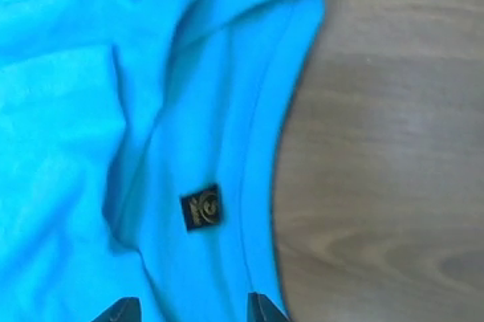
the small dark label width (centimetres): 1.6
the cloth depth (from camera) (centimetres): 22.2
